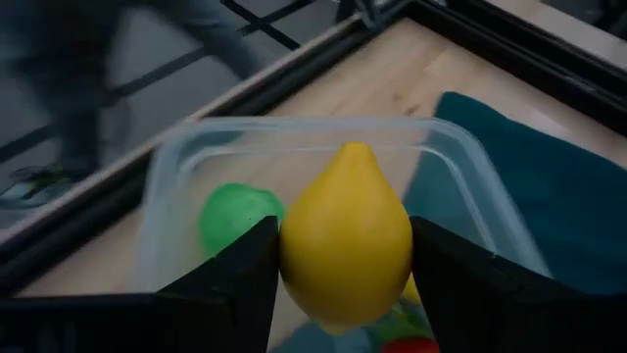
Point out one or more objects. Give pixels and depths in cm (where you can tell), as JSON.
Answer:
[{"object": "red strawberry", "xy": [411, 342]}, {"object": "yellow lemon", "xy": [345, 235], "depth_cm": 8.6}, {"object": "clear tupperware", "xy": [294, 137]}, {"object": "green ball", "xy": [235, 218], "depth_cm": 16.1}]

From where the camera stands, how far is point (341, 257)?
0.086 m

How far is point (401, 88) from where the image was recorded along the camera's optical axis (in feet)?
1.005

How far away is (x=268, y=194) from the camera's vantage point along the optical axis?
0.176 meters

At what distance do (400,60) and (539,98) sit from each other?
15.2cm

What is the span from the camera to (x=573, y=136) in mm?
302

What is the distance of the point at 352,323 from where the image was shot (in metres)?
0.095

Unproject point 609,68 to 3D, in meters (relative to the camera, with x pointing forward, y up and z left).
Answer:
(0.349, 0.124, -0.327)

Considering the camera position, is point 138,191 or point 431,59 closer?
point 138,191

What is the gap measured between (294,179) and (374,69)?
0.158 meters

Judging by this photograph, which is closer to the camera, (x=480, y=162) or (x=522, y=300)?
(x=522, y=300)

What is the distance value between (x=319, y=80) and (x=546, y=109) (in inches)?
9.19

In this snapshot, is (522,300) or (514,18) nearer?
(522,300)

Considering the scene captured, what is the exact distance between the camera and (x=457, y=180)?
18.1 cm

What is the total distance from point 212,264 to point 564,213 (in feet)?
0.904

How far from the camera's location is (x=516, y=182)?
9.92 inches

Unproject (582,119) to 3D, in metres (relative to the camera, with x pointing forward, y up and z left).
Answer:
(0.319, 0.062, -0.272)

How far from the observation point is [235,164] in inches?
9.18
